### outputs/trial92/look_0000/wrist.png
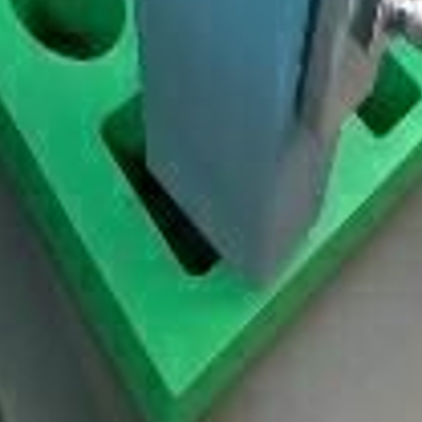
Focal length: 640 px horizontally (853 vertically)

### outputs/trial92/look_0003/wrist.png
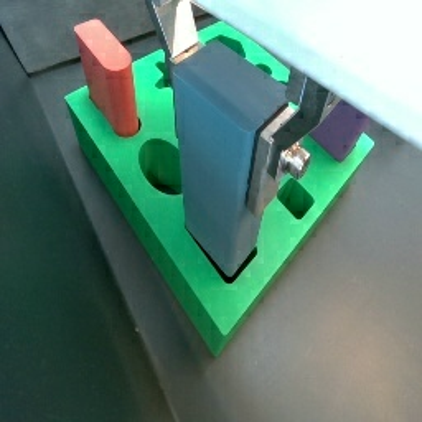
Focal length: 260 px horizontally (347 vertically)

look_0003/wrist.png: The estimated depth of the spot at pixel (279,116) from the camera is twelve centimetres.
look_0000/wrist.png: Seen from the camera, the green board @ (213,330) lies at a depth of nineteen centimetres.
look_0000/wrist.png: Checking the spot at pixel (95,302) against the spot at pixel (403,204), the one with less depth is the spot at pixel (95,302).
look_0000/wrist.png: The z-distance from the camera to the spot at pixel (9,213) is twenty-five centimetres.
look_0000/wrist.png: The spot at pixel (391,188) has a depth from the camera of twenty-four centimetres.
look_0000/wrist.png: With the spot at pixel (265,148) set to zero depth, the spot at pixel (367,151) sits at seven centimetres.
